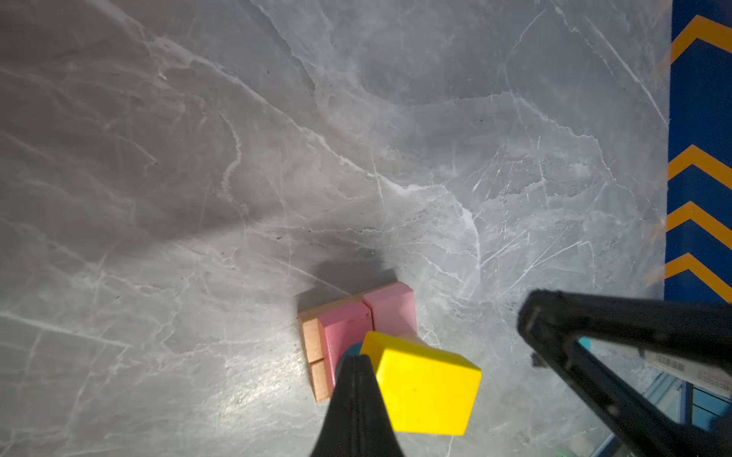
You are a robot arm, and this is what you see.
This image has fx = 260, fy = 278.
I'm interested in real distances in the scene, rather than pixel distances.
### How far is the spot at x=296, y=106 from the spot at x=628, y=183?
0.407 metres

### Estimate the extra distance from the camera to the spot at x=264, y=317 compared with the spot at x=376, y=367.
0.051 metres

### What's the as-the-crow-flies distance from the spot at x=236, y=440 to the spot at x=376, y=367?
0.116 metres

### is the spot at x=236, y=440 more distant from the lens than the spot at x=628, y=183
nope

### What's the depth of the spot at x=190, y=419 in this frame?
0.141 metres

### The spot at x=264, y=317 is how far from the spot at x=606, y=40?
0.406 metres

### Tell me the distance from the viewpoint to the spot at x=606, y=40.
0.266 metres

